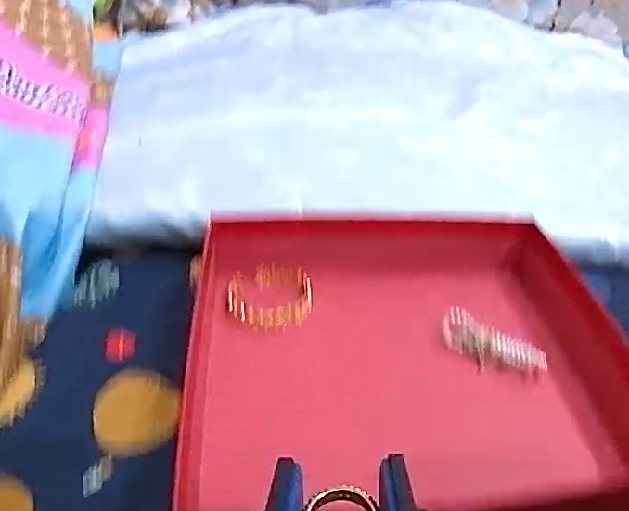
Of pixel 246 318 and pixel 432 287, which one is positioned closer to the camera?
pixel 246 318

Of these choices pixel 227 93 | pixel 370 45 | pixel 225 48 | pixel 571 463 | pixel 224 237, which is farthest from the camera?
pixel 370 45

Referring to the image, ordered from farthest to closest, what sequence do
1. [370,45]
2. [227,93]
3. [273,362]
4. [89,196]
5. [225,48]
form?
[370,45], [225,48], [227,93], [89,196], [273,362]

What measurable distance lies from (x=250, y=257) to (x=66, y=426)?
174mm

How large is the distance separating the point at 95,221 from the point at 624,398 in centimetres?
38.5

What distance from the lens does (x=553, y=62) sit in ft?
3.16

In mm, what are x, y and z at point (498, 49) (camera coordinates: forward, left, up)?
(980, -336, 392)

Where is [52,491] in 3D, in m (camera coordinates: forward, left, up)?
(0.248, 0.134, -0.115)

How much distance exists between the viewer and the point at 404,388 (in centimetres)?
32.3

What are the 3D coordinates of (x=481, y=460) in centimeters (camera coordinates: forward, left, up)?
(27.8, -8.8, -10.7)

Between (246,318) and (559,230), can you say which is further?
(559,230)

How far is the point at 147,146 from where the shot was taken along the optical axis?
50.9 cm

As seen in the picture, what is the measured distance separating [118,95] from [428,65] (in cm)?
47.7

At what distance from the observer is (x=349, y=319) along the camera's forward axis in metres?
0.37

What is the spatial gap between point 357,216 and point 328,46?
61.2cm

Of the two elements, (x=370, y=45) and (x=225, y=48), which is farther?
(x=370, y=45)

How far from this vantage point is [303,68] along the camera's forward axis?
31.07 inches

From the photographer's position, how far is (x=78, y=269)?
422mm

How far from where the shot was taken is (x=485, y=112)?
67.4 cm

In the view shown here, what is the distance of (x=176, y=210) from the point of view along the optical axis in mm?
422

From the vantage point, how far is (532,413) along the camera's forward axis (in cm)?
30.6

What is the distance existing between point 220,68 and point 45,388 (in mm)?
561

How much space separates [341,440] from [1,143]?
14.03 inches
